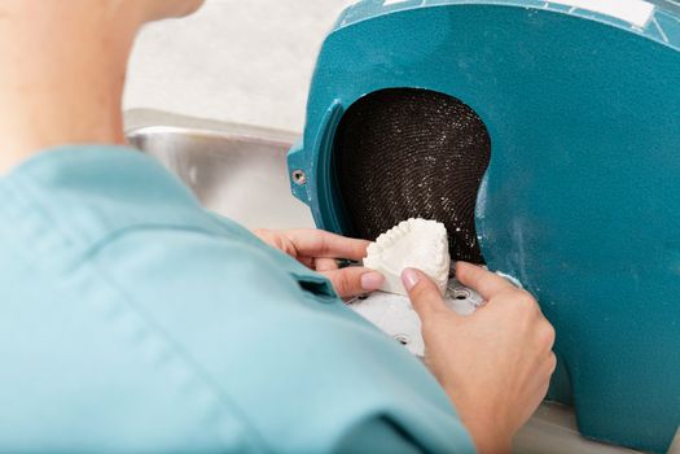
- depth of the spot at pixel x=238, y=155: 116.0 cm
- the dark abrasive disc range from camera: 88.5 cm
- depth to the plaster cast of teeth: 86.7 cm
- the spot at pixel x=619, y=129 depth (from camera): 76.6 cm
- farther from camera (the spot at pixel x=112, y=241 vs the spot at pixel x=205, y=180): the spot at pixel x=205, y=180
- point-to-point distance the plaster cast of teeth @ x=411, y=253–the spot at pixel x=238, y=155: 34.5 cm
